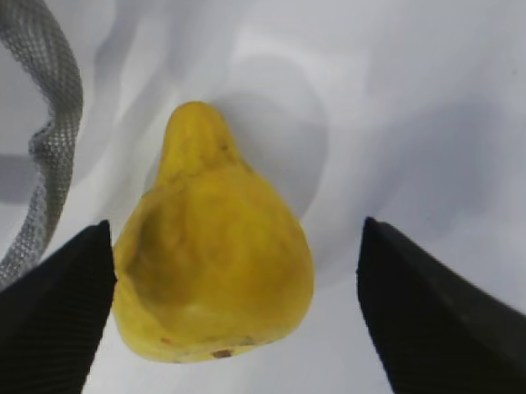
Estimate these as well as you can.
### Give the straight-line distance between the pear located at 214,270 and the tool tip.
0.009 metres.

